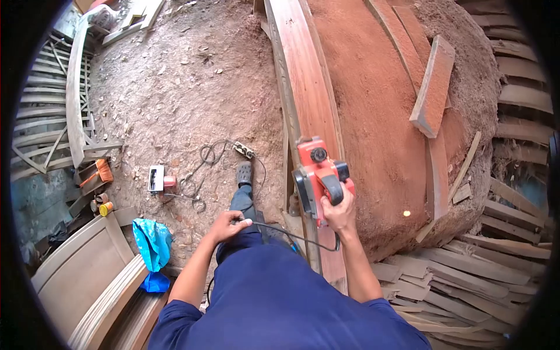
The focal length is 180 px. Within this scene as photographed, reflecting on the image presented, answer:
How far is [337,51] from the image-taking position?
0.623 meters

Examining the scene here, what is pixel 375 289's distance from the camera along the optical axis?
34.8cm

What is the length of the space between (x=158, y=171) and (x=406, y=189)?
162.6 centimetres

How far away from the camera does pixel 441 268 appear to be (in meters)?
1.055

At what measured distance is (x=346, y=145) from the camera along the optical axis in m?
0.750

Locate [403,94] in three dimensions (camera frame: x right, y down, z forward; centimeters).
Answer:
(48.4, -33.6, 57.6)

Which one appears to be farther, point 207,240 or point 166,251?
point 166,251

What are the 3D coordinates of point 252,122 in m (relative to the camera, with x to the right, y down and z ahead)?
(-0.248, -0.384, 1.267)

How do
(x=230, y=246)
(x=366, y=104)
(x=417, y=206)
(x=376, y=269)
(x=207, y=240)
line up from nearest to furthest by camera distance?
(x=207, y=240) < (x=230, y=246) < (x=366, y=104) < (x=417, y=206) < (x=376, y=269)

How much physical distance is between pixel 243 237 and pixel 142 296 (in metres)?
1.383

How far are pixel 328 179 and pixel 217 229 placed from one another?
335 mm

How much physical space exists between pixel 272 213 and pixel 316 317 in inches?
48.04

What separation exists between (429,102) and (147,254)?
1965 mm

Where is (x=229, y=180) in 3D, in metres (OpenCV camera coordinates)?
(-0.441, 0.040, 1.340)

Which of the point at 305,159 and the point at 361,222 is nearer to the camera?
the point at 305,159

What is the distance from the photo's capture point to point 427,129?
53.2 centimetres

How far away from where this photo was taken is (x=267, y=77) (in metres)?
1.134

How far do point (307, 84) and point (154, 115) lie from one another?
1307 mm

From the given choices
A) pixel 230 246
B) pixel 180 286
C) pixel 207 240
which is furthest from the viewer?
pixel 230 246

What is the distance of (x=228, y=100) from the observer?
121.7 centimetres

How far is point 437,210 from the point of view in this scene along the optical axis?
0.643 m

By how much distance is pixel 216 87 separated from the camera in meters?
1.166
